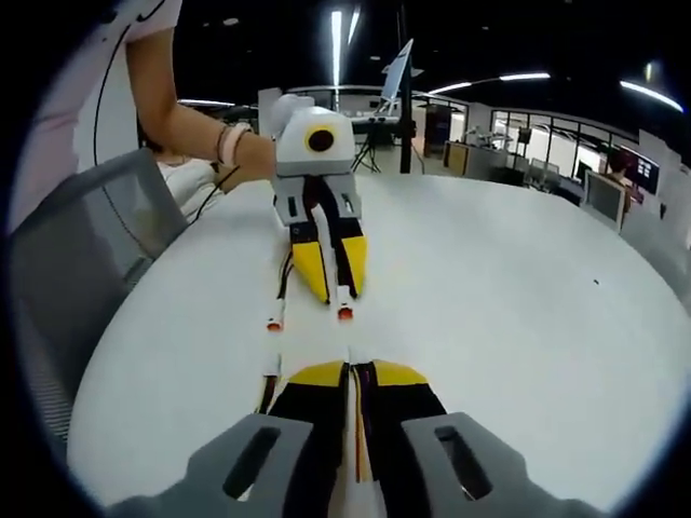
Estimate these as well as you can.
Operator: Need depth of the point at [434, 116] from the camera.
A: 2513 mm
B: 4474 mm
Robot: B: 4474 mm
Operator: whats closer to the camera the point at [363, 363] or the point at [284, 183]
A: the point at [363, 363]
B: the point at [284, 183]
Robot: A: the point at [363, 363]
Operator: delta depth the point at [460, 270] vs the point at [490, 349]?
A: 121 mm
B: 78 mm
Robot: B: 78 mm
